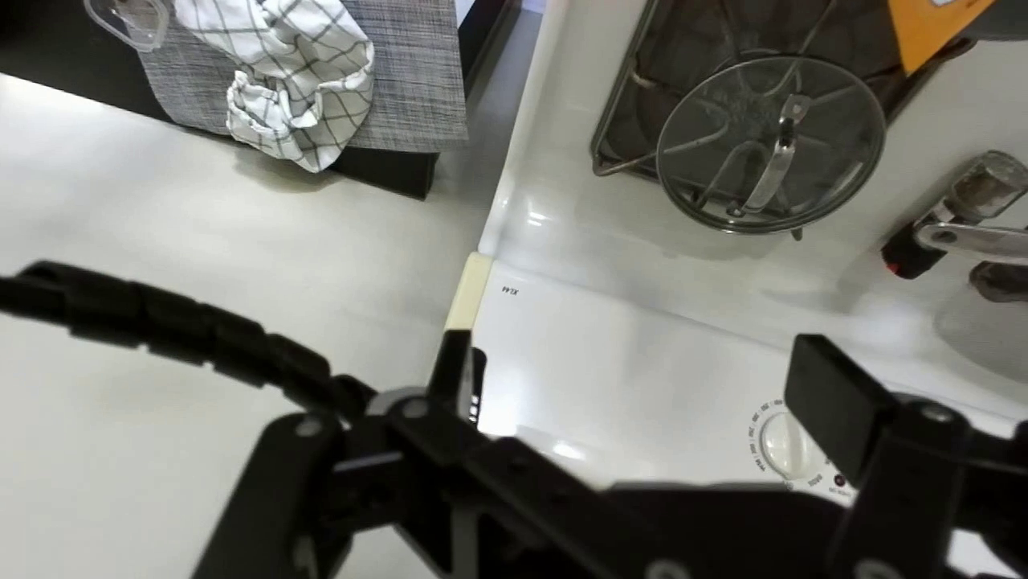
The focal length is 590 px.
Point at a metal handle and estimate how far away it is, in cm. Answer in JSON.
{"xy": [797, 103], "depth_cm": 44.1}
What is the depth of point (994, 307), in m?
0.591
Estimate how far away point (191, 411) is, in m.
0.686
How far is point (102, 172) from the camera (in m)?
0.814
